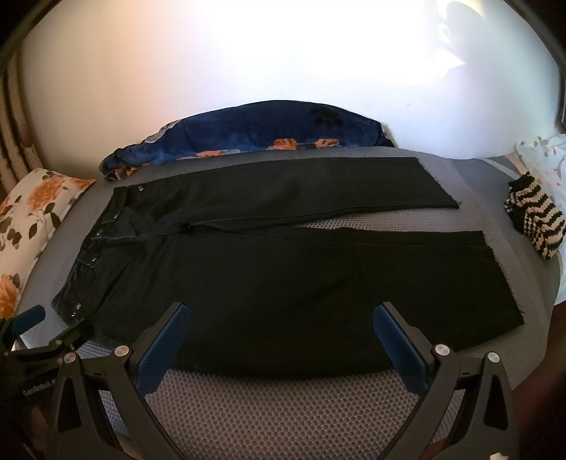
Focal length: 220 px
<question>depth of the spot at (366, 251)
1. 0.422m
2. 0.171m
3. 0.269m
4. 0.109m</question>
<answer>3</answer>
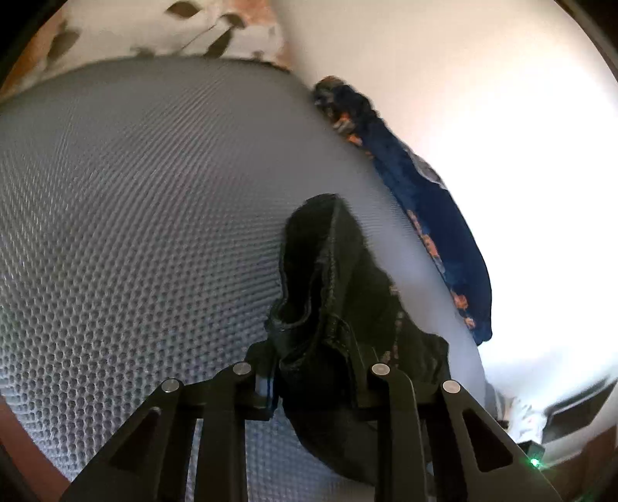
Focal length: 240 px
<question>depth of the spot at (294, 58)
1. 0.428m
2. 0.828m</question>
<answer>1</answer>
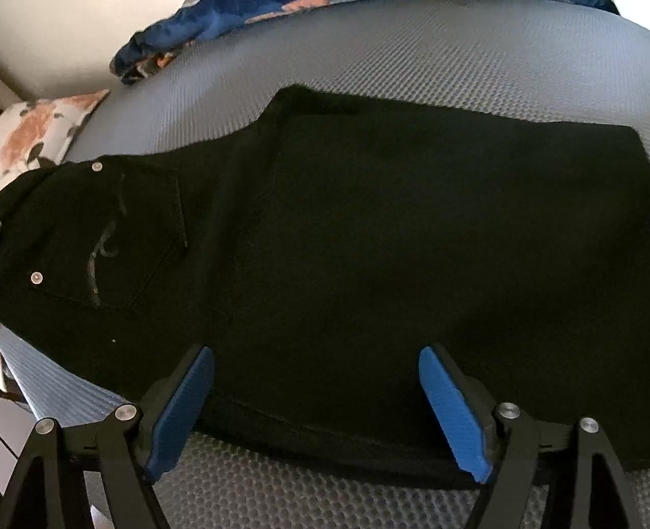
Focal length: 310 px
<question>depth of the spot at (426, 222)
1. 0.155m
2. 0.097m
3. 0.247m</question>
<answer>1</answer>
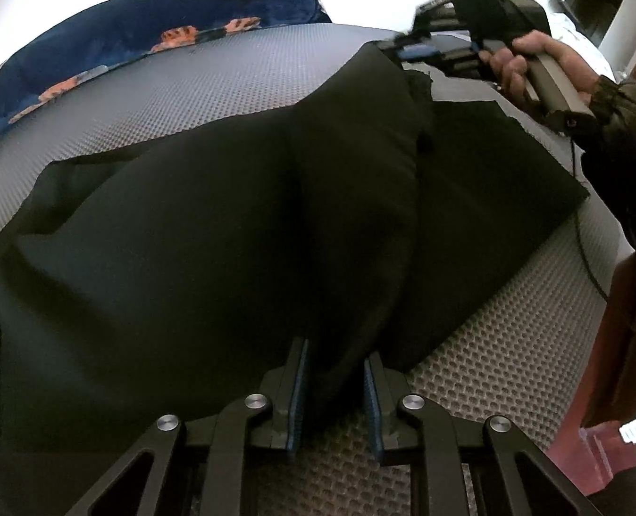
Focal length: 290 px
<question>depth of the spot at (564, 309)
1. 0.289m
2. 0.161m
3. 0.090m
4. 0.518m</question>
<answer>2</answer>
